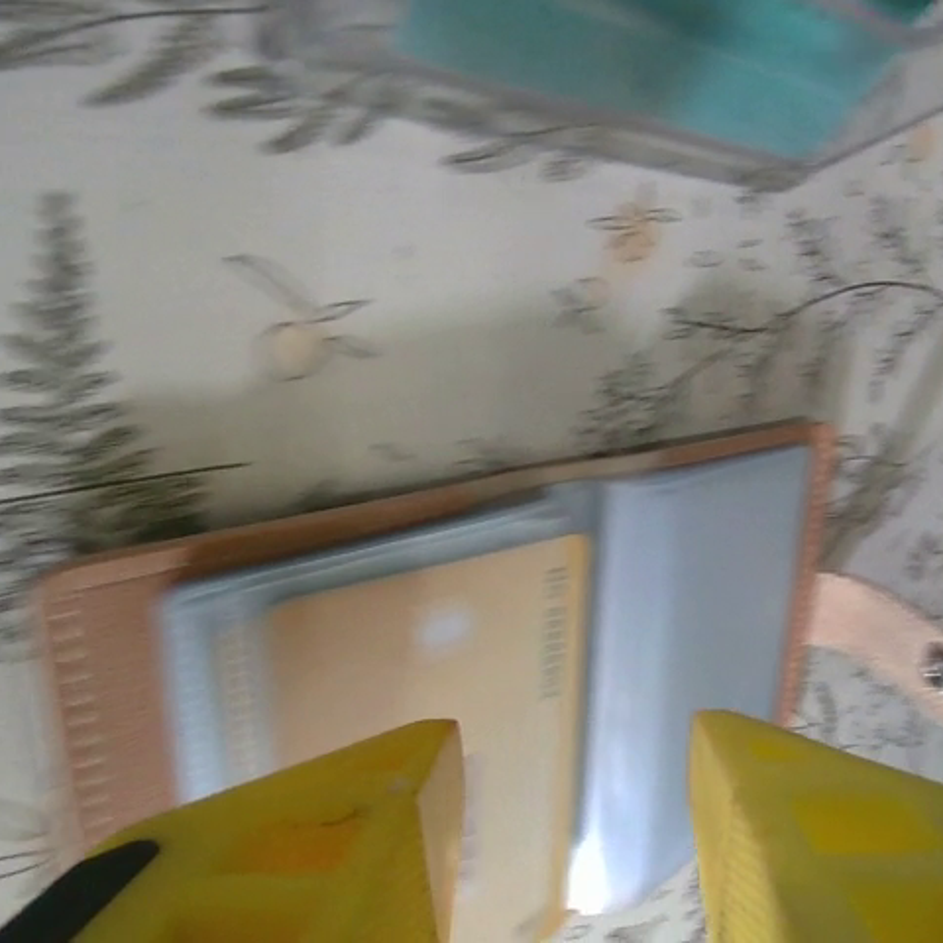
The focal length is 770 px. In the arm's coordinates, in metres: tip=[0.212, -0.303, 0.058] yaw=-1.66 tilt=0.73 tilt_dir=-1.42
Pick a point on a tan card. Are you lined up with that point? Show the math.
Tan card: at (419, 659)
Where the gripper would land, going straight down: (441, 655)
Gap right in the picture ≈ -0.004 m
Gap up in the picture ≈ 0.001 m
Picture right, in the arm's axes = (cos(yaw), sin(yaw)) = (cos(-1.66), sin(-1.66)) = (-0.089, -0.996)
Picture up, in the arm's axes = (-sin(yaw), cos(yaw)) = (0.996, -0.089)
Move = gap right × picture right + gap up × picture up = -0.004 × (-0.089, -0.996) + 0.001 × (0.996, -0.089) = (0.001, 0.004) m
Target = tip + move = (0.212, -0.303) + (0.001, 0.004) = (0.213, -0.299) m
Distance to move = √(0.001² + 0.004²) = 0.004 m
Lined up (within 0.02 m)? 0.004 < 0.02, so yes
